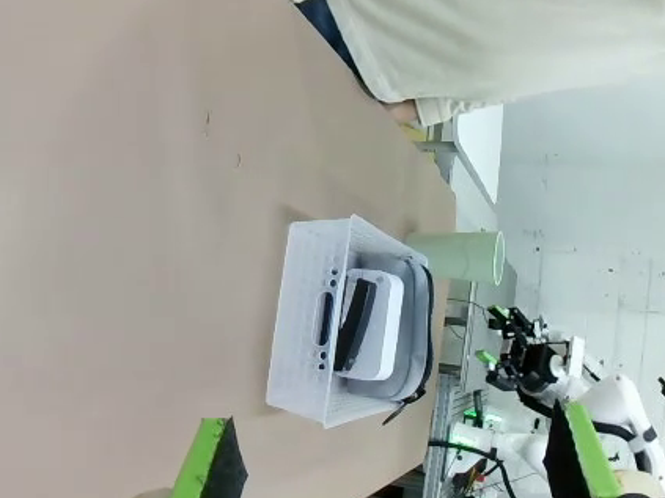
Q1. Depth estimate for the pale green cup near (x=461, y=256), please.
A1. I'd estimate 88.3 cm.

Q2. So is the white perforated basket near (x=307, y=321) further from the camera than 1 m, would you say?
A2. no

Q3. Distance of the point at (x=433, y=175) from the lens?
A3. Its depth is about 107.0 cm.

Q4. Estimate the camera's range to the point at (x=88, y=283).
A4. Around 36.0 cm.

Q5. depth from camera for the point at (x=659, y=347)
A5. I'd say 308.8 cm.

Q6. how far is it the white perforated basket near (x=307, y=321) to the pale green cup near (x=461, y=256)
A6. It comes to 39.3 cm.

